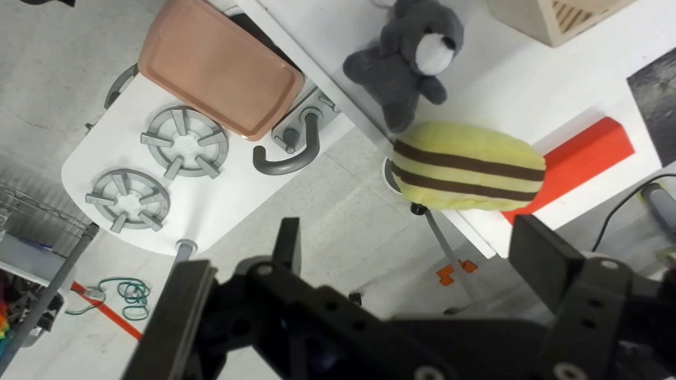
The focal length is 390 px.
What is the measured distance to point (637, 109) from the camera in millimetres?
252

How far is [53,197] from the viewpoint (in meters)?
1.240

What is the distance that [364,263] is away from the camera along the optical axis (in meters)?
1.466

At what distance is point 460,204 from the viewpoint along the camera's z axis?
225 mm

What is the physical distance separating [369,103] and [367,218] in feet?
3.659

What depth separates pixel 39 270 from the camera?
1110 mm

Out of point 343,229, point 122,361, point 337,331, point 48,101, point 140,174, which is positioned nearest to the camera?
point 337,331

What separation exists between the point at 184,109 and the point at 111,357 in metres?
1.631

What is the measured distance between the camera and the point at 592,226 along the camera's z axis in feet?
4.366

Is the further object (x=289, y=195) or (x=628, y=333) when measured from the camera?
(x=289, y=195)

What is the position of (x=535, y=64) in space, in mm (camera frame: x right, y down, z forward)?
(119, -75, 232)

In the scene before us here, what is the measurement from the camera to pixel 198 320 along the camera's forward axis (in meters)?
0.094

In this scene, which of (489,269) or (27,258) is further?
(489,269)

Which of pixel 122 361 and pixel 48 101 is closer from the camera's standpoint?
pixel 48 101

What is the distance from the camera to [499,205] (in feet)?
0.742

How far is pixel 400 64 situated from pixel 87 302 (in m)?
1.771

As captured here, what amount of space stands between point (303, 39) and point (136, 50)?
0.986m

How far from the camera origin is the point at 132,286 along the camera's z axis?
150.6cm

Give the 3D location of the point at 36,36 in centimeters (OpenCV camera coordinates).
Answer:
(-76.1, -39.0, 98.2)

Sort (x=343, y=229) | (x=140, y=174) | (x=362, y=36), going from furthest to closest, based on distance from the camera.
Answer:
(x=343, y=229)
(x=140, y=174)
(x=362, y=36)

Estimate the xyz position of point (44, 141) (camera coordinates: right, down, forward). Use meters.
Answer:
(-0.862, -0.142, 1.139)

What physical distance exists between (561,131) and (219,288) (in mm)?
243

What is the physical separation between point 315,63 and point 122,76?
617 mm
